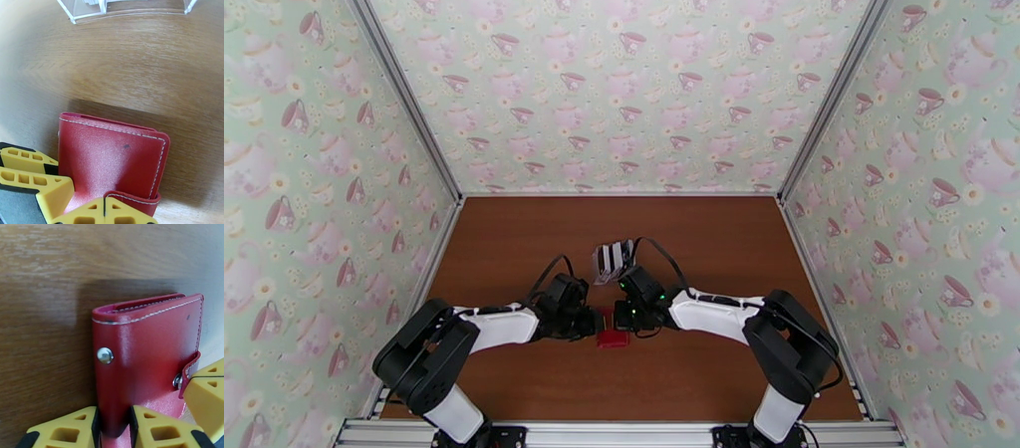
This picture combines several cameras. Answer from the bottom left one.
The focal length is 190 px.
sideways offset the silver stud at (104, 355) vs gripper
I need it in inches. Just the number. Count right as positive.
-0.3
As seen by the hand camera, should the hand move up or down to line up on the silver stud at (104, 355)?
up
